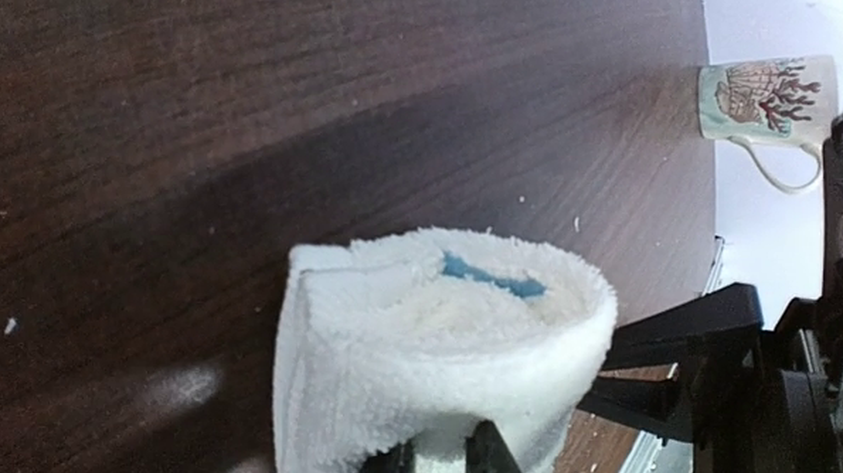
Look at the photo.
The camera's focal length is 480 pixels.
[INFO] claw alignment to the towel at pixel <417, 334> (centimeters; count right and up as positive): -0.4, 3.4
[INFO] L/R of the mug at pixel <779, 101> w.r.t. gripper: right
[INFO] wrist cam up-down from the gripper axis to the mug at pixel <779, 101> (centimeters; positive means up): 2.0
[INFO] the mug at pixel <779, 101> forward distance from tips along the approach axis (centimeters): 28.7
